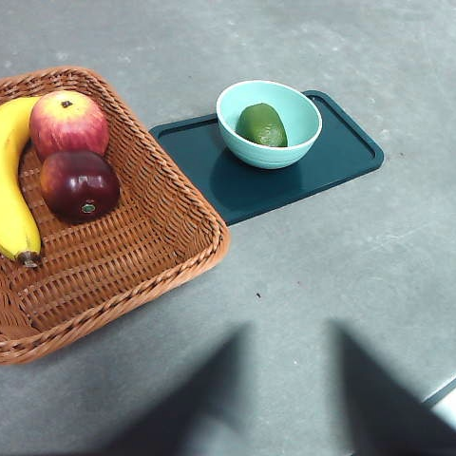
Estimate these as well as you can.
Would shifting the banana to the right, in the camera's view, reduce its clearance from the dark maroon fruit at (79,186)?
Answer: Yes
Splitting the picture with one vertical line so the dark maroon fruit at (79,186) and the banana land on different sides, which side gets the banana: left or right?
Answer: Left
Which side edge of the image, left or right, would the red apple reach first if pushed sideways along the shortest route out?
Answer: Left
